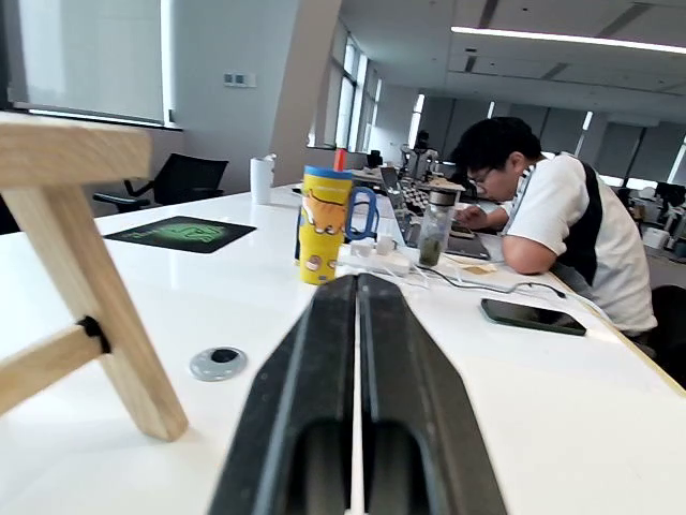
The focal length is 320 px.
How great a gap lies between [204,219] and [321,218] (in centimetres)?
54.8

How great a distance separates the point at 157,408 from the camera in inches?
9.31

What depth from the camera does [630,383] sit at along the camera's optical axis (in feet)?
1.367

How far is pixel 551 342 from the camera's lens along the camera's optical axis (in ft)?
1.641

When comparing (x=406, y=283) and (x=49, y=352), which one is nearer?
(x=49, y=352)

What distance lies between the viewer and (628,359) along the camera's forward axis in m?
0.474

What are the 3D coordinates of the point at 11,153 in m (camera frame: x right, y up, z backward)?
(-0.134, 0.047, -0.127)

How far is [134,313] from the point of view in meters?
0.213

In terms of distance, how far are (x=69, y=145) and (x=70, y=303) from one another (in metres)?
0.103

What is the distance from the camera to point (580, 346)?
0.499 m

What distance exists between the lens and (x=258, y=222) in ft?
3.310

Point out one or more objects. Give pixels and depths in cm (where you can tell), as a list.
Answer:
- cable grommet [217, 364]
- crossbar [43, 366]: 17.2 cm

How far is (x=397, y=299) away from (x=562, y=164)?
3.195ft

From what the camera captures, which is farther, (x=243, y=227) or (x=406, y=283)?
(x=243, y=227)

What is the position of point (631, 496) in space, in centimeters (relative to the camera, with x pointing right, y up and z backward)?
(23.1, -18.3, -26.1)

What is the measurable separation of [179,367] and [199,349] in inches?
1.39

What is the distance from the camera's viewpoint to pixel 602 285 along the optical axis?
0.882 metres

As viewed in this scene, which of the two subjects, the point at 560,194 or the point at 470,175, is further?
the point at 470,175
